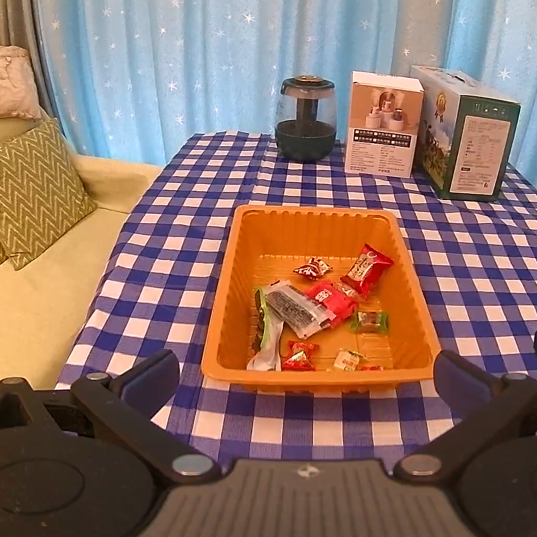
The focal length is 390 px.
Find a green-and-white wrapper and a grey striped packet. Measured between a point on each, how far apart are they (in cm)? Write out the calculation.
Green-and-white wrapper: pixel (267, 336), depth ~ 39.6 cm
Grey striped packet: pixel (294, 308), depth ~ 43.1 cm
Difference in the image plane ~ 3.6 cm
Depth difference = 43.1 - 39.6 = 3.5 cm
Distance = sqrt(difference in the image plane**2 + depth difference**2) = sqrt(3.6**2 + 3.5**2) = 5.0 cm
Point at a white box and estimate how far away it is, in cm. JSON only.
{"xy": [385, 124], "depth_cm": 69.1}
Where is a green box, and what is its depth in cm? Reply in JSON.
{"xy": [468, 148], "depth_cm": 62.9}
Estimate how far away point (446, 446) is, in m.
0.06
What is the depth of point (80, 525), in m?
0.04
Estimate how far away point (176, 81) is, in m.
1.04
